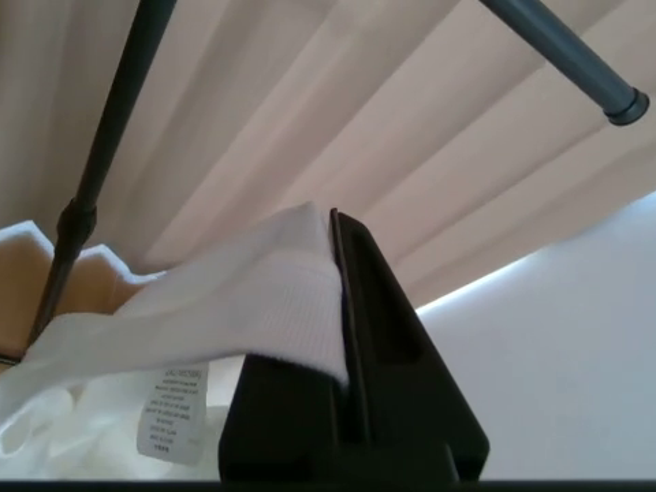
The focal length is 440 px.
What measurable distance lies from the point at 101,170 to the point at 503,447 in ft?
3.24

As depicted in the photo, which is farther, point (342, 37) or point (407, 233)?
point (407, 233)

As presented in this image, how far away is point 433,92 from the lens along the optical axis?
2.522 feet

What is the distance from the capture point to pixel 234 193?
1.00 metres

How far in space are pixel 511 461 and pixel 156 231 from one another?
3.131 ft

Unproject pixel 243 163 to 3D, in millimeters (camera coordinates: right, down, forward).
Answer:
(-177, -171, 914)

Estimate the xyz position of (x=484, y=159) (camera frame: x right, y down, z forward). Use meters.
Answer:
(0.299, -0.168, 0.890)

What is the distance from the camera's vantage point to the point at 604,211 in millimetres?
958

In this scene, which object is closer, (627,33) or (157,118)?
(627,33)

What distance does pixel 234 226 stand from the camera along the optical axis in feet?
3.55

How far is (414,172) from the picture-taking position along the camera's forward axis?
925 mm

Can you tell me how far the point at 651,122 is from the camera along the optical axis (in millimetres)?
783

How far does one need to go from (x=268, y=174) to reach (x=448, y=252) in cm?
48.0

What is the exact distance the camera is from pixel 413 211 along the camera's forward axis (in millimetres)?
1022

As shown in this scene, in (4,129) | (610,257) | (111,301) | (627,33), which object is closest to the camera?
(627,33)

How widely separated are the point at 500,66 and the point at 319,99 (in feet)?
0.97

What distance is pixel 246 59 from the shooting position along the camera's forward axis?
2.396 ft

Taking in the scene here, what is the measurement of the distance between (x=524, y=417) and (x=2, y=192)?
125.6cm

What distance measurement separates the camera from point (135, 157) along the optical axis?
935 millimetres

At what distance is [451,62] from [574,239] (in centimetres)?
54.8

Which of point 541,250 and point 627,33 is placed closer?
point 627,33

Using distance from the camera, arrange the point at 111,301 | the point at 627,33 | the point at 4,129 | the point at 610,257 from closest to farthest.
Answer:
1. the point at 627,33
2. the point at 4,129
3. the point at 610,257
4. the point at 111,301

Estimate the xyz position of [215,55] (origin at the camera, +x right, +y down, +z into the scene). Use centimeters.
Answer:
(-19.4, -32.6, 74.7)
